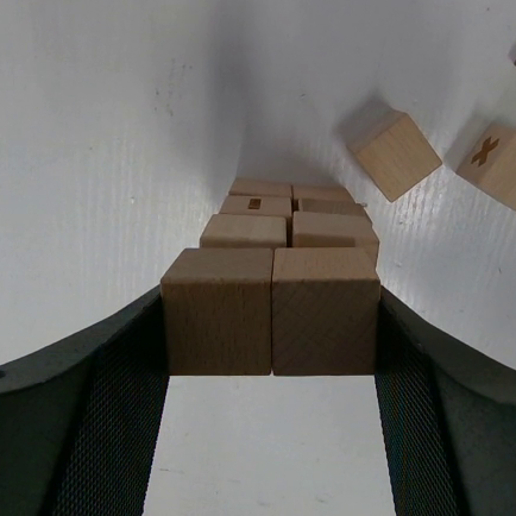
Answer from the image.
Of the marked cube at (509,167) and the plain cube at (326,289), how many sit further right in the photo than the plain cube at (326,289): one or none?
one

Which way should the gripper drift, right or left, to steer clear of the marked cube at (509,167)?
left

Moving at the same steady speed straight from the camera, which could the gripper reach first, the marked cube at (509,167) or the plain cube at (326,289)?
the plain cube

